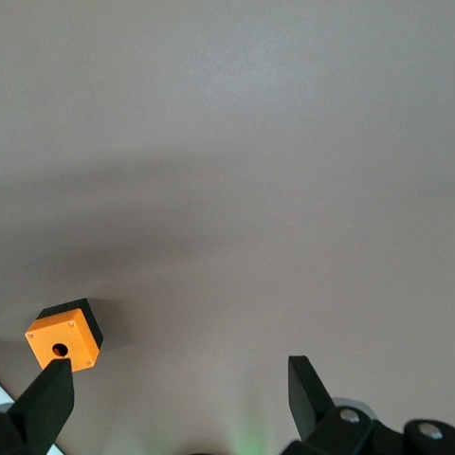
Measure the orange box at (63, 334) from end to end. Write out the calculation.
Real size: about 10.1 cm
Edge pixels: (51, 307), (79, 370)
Apparent size = sqrt((79 - 51)^2 + (370 - 307)^2) = 69 px
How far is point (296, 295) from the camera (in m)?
0.56
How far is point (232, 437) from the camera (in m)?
0.64
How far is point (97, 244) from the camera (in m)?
0.52
